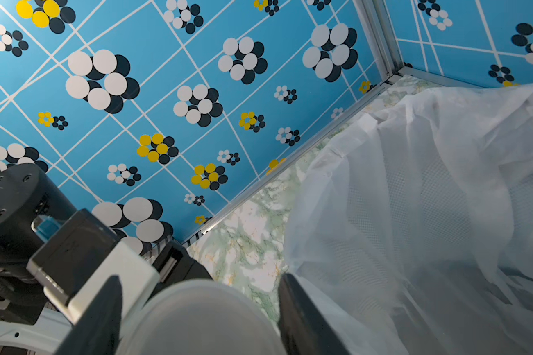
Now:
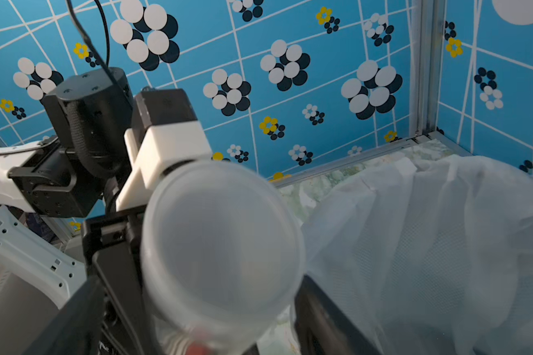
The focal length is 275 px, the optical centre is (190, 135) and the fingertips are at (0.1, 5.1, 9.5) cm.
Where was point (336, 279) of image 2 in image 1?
[345, 252]
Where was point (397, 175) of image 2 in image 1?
[361, 134]
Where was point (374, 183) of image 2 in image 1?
[343, 149]
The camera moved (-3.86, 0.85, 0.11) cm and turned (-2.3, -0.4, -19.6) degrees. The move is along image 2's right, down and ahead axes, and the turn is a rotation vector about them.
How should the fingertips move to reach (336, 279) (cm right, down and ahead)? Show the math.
Same point in image 1: (345, 252)
Lens distortion: small
Without the rotation = (345, 252) rotated by (2.3, 0.4, 19.6) degrees = (299, 284)
Parallax in x = 299 - 336 = -37 px
Pixels from centre = 299 - 190 = 109 px
Depth = (focal length * move right - pixels from centre * move ahead) / parallax = (275 * (-3.86) - 109 * 0.11) / (-37) = (-1061.5 - 11.99) / (-37) = -1073.49 / (-37) = 29.0 cm
Right of the camera ~ 15.4 cm
Down from the camera ~ 14.2 cm
Offset = (right, down, depth) - fingertips = (15.4, 14.2, 29.0) - (0.1, 5.1, 9.5) = (15.3, 9.1, 19.5) cm
Would closing now pinch that exact spot? no
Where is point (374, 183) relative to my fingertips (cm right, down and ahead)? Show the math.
Same point in image 1: (343, 149)
Lens distortion: small
Without the rotation = (343, 149) rotated by (2.3, 0.4, 19.6) degrees = (333, 189)
Parallax in x = 333 - 374 = -41 px
Pixels from centre = 333 - 190 = 143 px
Depth = (focal length * move right - pixels from centre * move ahead) / parallax = (275 * (-3.86) - 143 * 0.11) / (-41) = (-1061.5 - 15.73) / (-41) = -1077.23 / (-41) = 26.3 cm
Right of the camera ~ 17.5 cm
Down from the camera ~ 4.3 cm
Offset = (right, down, depth) - fingertips = (17.5, 4.3, 26.3) - (0.1, 5.1, 9.5) = (17.4, -0.8, 16.8) cm
Would closing now pinch that exact spot? no
